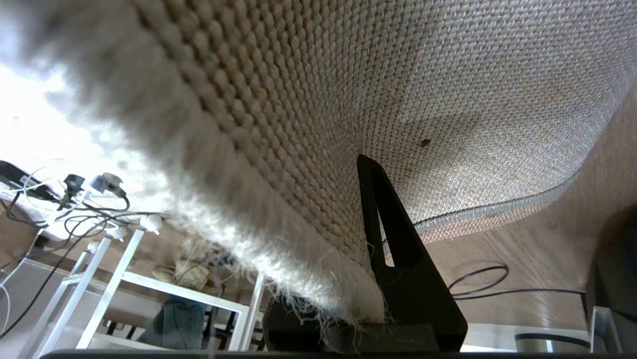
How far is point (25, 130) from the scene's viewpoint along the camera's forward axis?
53.5 centimetres

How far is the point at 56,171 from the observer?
60.7cm

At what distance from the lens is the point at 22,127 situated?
0.524 meters

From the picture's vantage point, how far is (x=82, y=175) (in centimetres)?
57.5

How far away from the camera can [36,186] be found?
2.302 feet
